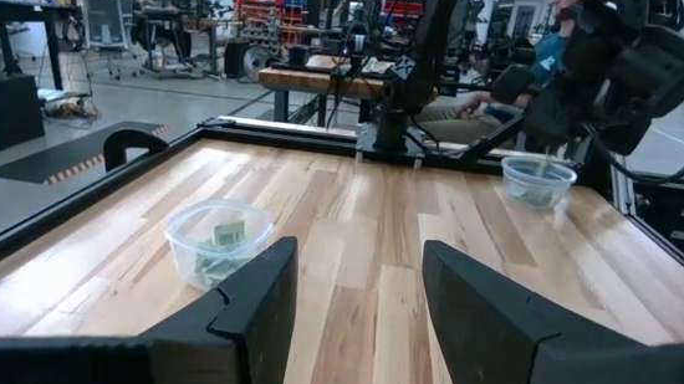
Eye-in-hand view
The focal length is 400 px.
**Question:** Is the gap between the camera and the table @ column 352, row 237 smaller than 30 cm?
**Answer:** nope

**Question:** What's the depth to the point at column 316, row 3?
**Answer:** It's about 384.7 cm away.

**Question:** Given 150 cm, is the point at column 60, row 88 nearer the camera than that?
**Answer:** nope

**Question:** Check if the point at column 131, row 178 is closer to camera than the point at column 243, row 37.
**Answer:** yep

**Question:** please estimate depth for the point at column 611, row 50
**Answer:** Looks like 43.0 cm.

